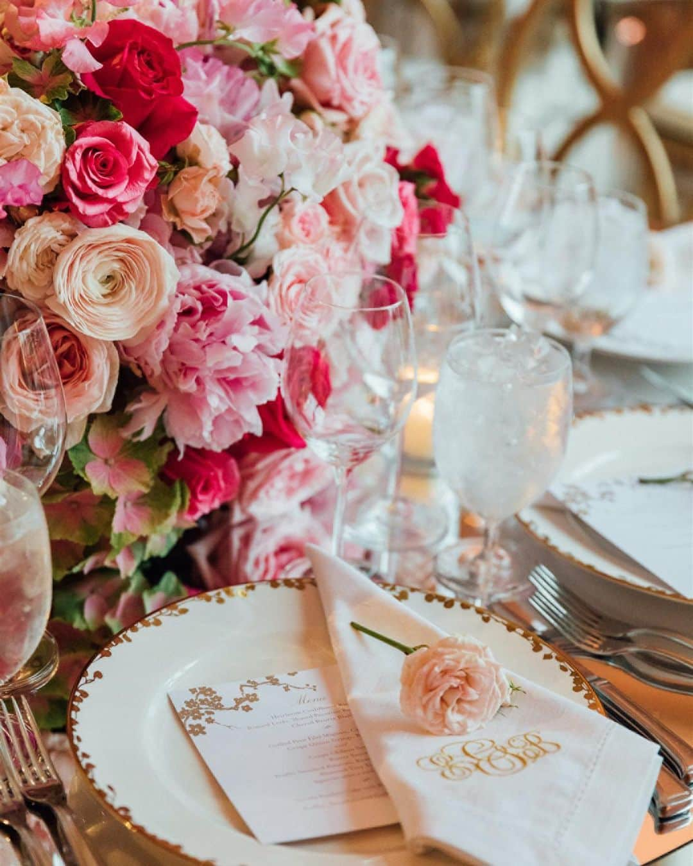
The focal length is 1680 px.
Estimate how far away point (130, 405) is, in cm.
95.3
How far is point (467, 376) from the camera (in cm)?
98.8
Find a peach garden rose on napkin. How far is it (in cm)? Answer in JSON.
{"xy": [450, 682], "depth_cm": 83.4}
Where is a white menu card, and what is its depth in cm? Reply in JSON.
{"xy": [287, 754], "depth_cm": 83.9}
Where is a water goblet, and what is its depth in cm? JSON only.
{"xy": [349, 371], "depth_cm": 101.9}
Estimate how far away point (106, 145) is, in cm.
89.7
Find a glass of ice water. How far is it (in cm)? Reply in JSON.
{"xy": [498, 442], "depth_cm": 99.2}
